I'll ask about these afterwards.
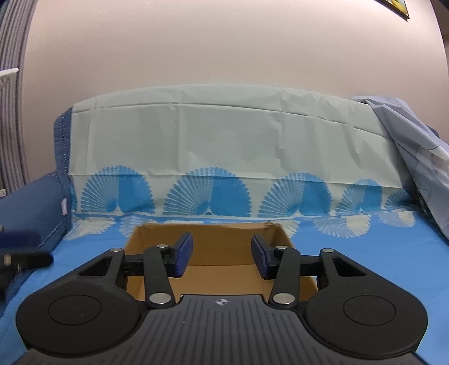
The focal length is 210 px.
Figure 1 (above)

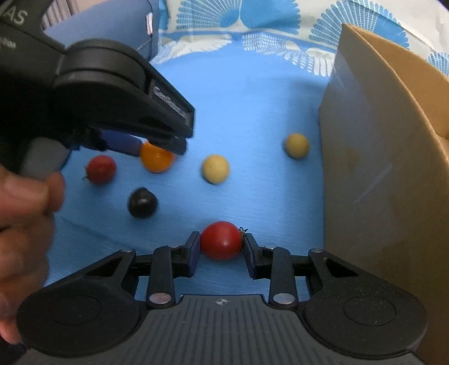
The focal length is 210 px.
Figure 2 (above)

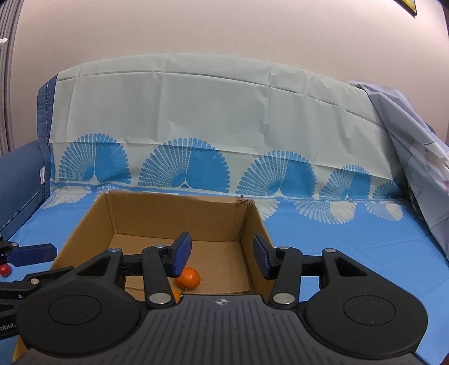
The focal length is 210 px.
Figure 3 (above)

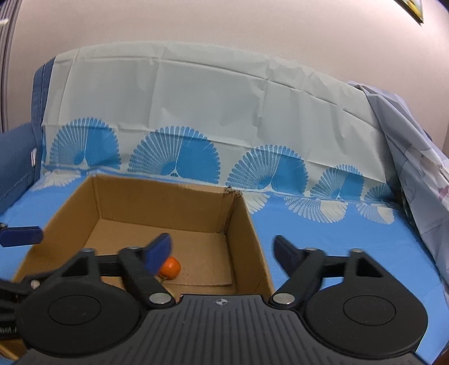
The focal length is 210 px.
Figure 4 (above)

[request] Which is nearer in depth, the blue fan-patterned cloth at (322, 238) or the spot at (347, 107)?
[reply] The blue fan-patterned cloth at (322, 238) is closer to the camera.
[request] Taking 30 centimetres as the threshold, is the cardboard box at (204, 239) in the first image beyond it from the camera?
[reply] Yes.
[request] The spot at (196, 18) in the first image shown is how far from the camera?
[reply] I'd say 63.3 centimetres.
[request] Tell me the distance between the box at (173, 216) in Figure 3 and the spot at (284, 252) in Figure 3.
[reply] About 32.3 centimetres.
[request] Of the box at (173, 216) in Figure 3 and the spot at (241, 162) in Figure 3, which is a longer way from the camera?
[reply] The spot at (241, 162) in Figure 3, by depth.
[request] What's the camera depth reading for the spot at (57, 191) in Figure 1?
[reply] About 53.5 centimetres.
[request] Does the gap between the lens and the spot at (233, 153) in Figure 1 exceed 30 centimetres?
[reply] Yes.
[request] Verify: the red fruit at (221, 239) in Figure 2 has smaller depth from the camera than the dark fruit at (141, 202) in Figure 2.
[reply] Yes.
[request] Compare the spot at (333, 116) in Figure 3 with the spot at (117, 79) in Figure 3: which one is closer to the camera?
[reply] Going with the spot at (117, 79) in Figure 3.
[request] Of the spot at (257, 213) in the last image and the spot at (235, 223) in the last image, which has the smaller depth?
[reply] It's the spot at (235, 223) in the last image.
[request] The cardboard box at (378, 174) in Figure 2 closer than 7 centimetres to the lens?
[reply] No.
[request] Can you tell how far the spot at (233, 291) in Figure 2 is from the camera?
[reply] About 14.9 centimetres.
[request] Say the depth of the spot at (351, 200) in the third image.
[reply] Its depth is about 68.6 centimetres.
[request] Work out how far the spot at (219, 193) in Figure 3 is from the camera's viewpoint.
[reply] Roughly 64.9 centimetres from the viewpoint.
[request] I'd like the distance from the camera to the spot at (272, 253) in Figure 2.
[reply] The spot at (272, 253) in Figure 2 sits about 9.6 centimetres away.
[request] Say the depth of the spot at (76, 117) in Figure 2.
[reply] 7.7 centimetres from the camera.
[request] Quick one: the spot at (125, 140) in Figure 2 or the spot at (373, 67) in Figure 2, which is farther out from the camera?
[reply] The spot at (125, 140) in Figure 2, by depth.
